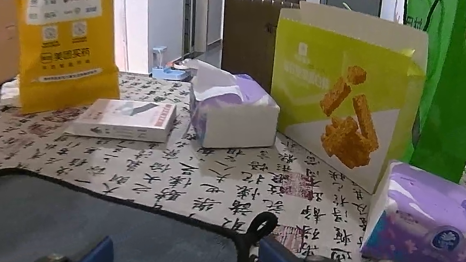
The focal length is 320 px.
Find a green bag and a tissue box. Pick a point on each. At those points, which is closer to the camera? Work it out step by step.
Green bag: at (458, 94), depth ≈ 28.6 cm
Tissue box: at (233, 113), depth ≈ 39.7 cm
Comparison: 28.6 < 39.7
Closer to the camera: green bag
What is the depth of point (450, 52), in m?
0.27
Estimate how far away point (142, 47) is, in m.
2.80
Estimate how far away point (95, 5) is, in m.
0.45
